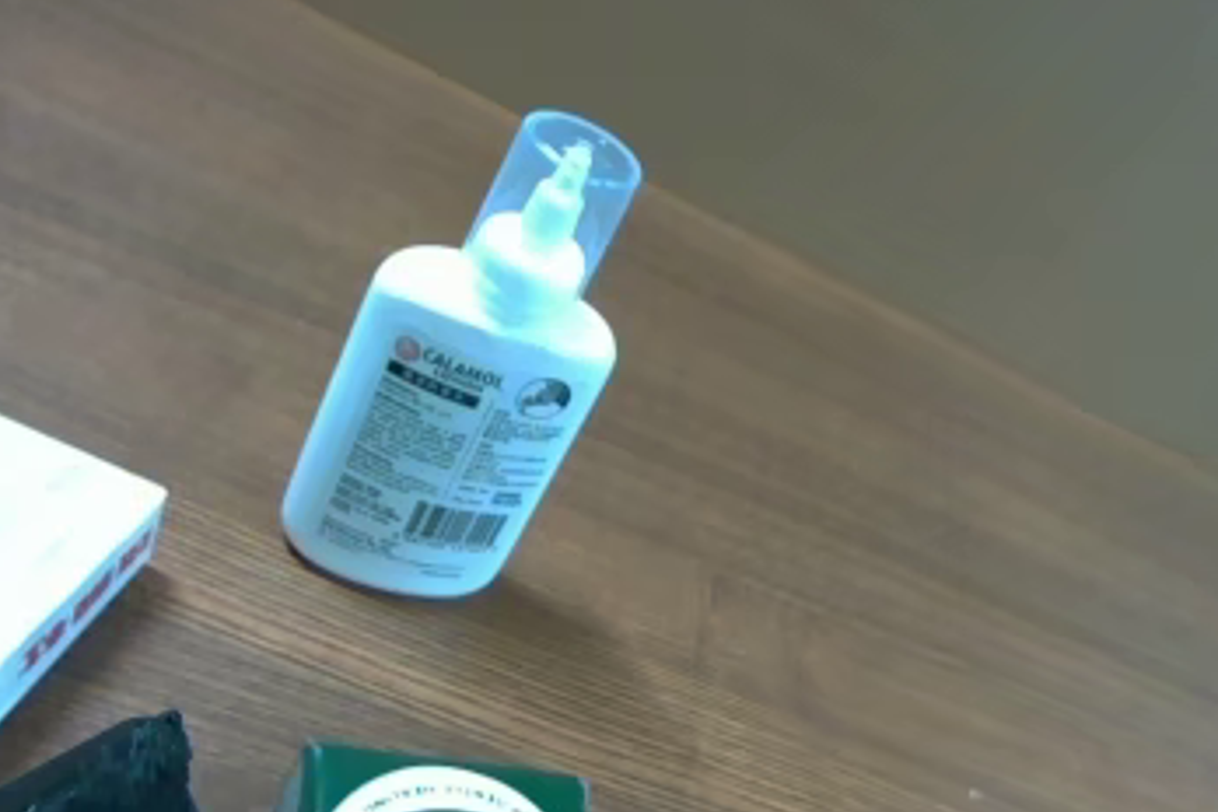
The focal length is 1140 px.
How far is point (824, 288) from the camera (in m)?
0.620
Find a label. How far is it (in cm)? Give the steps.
Location: (460, 439)
Edge pixels: (361, 427), (538, 495)
Apparent size = √((538 - 361)² + (495 - 427)²) = 190 px
Actual size ≈ 4.9 cm
Depth = focal length × actual size / apparent size = 1140 × 4.9 / 190 = 29.4 cm
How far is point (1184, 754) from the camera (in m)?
0.453
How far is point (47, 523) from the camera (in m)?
0.247
